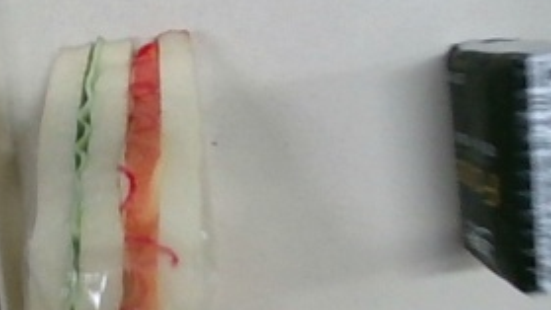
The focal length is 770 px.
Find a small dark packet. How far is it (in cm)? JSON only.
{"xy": [524, 160], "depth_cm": 22.3}
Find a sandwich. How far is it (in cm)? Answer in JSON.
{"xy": [113, 293], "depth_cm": 20.4}
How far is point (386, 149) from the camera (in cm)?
27.6
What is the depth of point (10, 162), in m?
0.28
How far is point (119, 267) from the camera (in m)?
0.21
